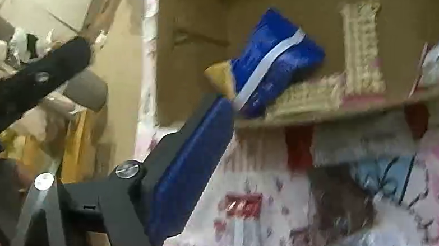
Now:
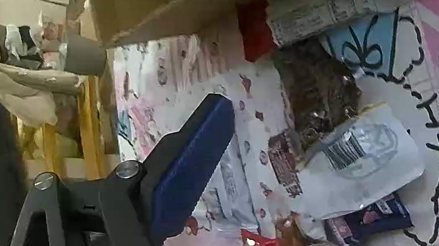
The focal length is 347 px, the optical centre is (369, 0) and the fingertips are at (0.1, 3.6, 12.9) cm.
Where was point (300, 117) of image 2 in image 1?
[325, 222]
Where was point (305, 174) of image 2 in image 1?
out of view
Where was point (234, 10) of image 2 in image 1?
[282, 129]
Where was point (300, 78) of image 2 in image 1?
[328, 192]
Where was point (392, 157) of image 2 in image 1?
out of view
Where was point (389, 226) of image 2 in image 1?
out of view
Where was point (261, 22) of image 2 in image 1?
[305, 144]
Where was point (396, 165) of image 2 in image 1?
out of view
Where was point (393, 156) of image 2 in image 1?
out of view
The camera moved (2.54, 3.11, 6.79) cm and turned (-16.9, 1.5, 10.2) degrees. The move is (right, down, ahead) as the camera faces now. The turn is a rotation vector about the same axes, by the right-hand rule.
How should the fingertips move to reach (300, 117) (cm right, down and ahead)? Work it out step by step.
In image 1: (325, 222)
Lens distortion: too large to triangulate
Depth ≈ 19.5 cm
Right of the camera ≈ -4.1 cm
Down from the camera ≈ 7.0 cm
Offset = (right, down, depth) - fingertips = (-4.1, 7.0, 19.5) - (0.1, 3.6, 12.9) = (-4.2, 3.4, 6.6) cm
Between the fingers? no
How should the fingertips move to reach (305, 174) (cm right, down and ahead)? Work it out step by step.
In image 1: out of view, so can't triangulate
Depth ≈ 18.0 cm
Right of the camera ≈ -3.7 cm
Down from the camera ≈ 10.1 cm
Offset = (right, down, depth) - fingertips = (-3.7, 10.1, 18.0) - (0.1, 3.6, 12.9) = (-3.8, 6.5, 5.1) cm
Between the fingers? no
